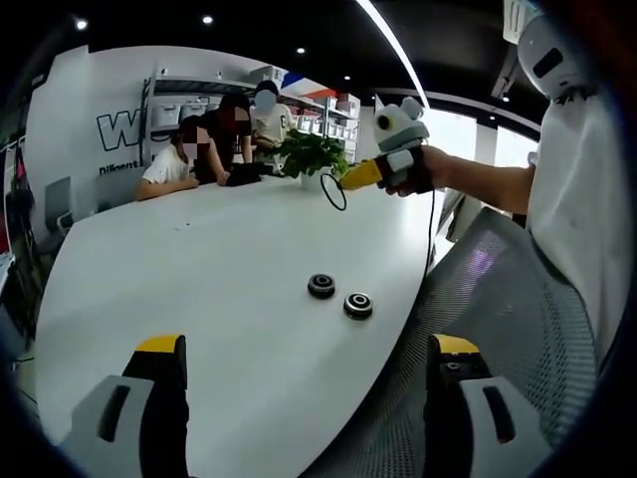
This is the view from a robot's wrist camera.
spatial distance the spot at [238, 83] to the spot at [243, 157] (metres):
1.58
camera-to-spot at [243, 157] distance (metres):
1.30
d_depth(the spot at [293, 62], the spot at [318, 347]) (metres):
2.65
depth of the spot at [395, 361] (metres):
0.22
